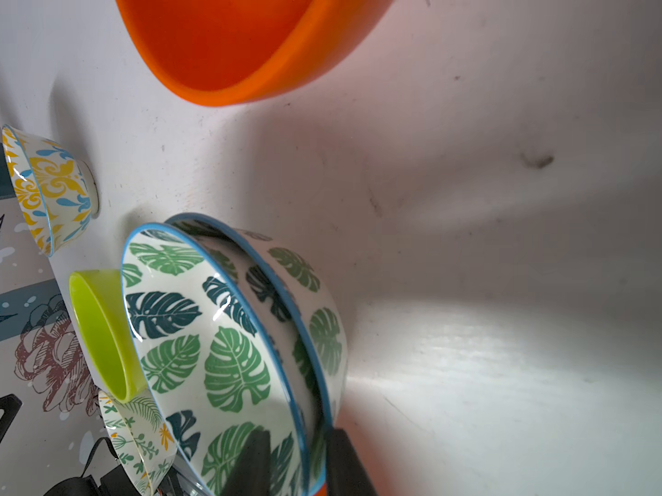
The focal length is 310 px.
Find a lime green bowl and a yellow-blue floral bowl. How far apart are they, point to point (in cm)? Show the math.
Lime green bowl: at (95, 286), depth ≈ 23.0 cm
Yellow-blue floral bowl: at (52, 179), depth ≈ 27.7 cm
Gap across the image ≈ 11.2 cm
Depth gap = 27.7 - 23.0 = 4.7 cm
Distance = √(gap across the image² + depth gap²) = √(11.2² + 4.7²) = 12.1 cm
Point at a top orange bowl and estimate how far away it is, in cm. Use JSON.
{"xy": [210, 50], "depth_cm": 10.4}
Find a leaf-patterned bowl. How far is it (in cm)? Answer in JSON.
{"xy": [210, 363], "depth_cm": 17.1}
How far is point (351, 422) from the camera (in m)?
0.171
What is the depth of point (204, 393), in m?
0.165
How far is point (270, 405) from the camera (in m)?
0.156
